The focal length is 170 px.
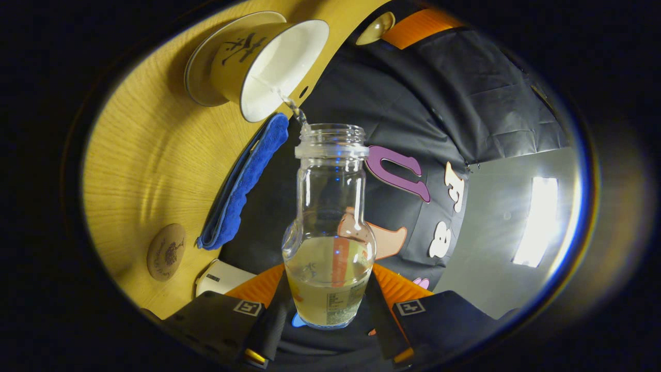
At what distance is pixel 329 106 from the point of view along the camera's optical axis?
58.3 centimetres

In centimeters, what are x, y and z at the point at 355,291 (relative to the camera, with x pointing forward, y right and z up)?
(9.0, 1.6, -7.6)

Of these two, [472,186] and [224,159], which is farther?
[472,186]

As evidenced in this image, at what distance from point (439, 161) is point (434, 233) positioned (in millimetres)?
448

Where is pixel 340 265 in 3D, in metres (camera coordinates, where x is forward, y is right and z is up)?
(0.085, 0.005, -0.048)

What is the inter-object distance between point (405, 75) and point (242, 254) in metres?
0.96

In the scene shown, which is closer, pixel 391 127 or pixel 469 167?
pixel 391 127

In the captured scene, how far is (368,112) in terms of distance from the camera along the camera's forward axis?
61.2 cm

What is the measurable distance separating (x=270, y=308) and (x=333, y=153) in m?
0.10

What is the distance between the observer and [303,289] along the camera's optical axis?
0.09 meters

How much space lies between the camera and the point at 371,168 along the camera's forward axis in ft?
2.00

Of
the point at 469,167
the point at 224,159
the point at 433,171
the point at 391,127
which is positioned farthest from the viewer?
the point at 469,167

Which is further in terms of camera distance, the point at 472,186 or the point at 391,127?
the point at 472,186

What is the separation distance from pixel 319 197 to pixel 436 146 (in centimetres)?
90.3

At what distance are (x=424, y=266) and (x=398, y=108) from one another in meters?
0.91

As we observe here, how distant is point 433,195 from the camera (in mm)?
728

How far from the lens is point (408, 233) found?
672mm

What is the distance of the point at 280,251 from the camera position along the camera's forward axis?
48.9cm

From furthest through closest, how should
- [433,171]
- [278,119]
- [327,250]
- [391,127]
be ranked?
1. [433,171]
2. [391,127]
3. [278,119]
4. [327,250]

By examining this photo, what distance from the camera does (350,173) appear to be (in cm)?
8.6

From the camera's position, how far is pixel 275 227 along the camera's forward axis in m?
0.50

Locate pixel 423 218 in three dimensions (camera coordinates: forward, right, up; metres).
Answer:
(0.719, 0.458, -0.155)

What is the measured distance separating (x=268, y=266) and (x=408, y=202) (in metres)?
0.64
